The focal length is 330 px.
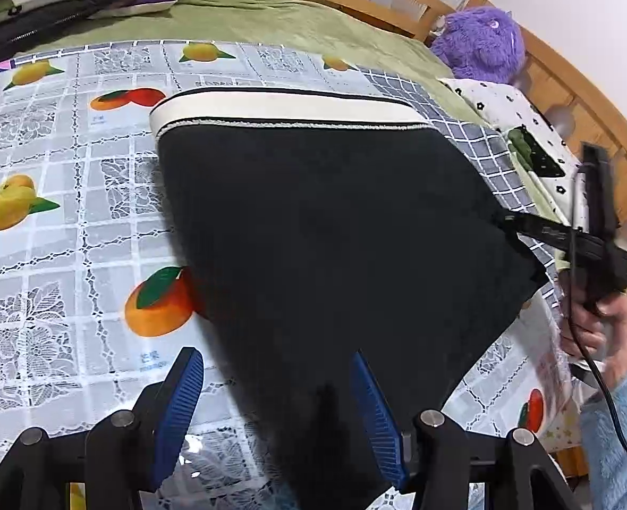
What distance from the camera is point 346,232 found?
181mm

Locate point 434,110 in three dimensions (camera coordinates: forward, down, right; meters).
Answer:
(0.620, -0.307, 0.265)

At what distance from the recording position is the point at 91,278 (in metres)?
0.178

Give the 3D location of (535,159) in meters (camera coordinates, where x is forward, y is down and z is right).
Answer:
(0.726, -0.268, 0.620)

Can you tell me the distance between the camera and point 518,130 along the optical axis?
30.48 inches

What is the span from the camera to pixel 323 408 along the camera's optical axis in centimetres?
12.8

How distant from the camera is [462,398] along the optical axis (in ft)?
0.786

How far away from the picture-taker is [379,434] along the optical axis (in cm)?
7.8

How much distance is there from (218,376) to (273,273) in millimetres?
79

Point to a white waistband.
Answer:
(324, 109)

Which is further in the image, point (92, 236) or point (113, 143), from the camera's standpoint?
point (113, 143)

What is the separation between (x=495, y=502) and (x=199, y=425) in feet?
0.515

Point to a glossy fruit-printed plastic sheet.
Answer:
(33, 220)

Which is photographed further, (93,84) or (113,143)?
(93,84)

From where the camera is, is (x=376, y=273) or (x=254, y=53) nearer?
(x=376, y=273)

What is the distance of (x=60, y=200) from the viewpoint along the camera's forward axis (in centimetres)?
19.6

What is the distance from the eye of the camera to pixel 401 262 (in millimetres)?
189

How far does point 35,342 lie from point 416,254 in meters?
0.244

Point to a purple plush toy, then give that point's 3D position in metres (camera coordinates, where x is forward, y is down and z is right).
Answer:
(484, 43), at (0.912, -0.785, 0.660)

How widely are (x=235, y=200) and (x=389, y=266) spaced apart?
9.2 centimetres

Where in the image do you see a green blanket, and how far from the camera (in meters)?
(282, 16), 0.679 meters
